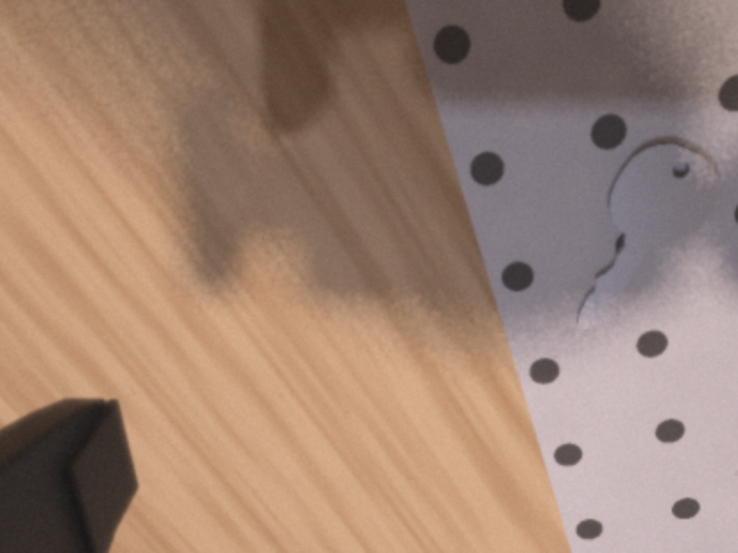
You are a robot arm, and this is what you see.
[request] Find the depth of the key at [651, 215]. Give it in cm. Return JSON.
[reply] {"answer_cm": 17.4}
[request] Compute the depth of point [649, 263] in camera coordinates. Give it in cm. Return JSON.
[reply] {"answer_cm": 18.2}
[request] Find out if point [172, 278] is farther than 33 centimetres from the camera
Return JSON.
[reply] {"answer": false}
